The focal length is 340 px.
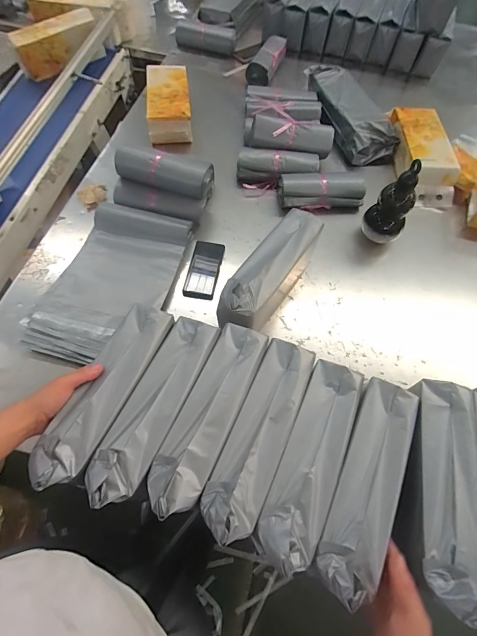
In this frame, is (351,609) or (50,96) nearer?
(351,609)

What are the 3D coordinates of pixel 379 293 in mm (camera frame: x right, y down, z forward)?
(358, -63, 852)

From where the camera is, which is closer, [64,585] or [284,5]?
[64,585]

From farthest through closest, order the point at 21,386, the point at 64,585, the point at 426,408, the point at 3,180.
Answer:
the point at 3,180
the point at 21,386
the point at 426,408
the point at 64,585

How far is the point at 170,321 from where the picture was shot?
0.62 m

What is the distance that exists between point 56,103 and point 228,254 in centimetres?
85.9

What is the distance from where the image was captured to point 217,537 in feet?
1.45

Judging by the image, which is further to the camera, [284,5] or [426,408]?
[284,5]

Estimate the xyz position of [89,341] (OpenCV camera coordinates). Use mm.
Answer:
(-312, 49, 704)

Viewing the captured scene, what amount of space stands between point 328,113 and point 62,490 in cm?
159.6

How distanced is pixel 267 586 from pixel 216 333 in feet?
3.63

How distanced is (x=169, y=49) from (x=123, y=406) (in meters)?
1.47

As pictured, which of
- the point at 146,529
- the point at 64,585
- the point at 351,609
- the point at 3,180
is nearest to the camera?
the point at 64,585

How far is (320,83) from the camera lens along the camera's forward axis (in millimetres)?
1142

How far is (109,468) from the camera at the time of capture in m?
0.49

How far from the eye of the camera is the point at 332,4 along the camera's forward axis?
1343 millimetres

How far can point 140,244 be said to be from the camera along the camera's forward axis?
840mm

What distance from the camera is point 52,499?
1.20 meters

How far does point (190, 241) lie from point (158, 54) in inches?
41.44

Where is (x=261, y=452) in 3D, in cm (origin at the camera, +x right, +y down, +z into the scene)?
(3.5, 20.6, 51.3)

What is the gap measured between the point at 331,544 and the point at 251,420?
0.659ft

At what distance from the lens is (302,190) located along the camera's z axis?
0.92 metres

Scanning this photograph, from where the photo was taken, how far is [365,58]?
4.541 ft
